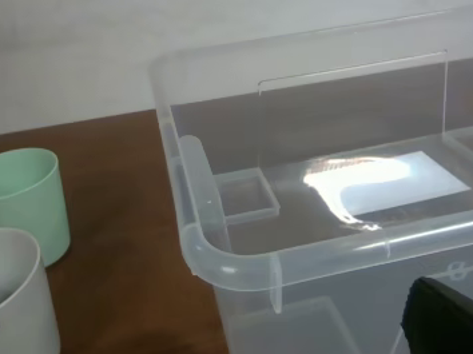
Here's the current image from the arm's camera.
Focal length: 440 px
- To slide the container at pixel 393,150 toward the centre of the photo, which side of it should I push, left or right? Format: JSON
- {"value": "right"}
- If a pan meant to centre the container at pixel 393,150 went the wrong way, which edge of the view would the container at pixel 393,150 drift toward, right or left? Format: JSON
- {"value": "right"}
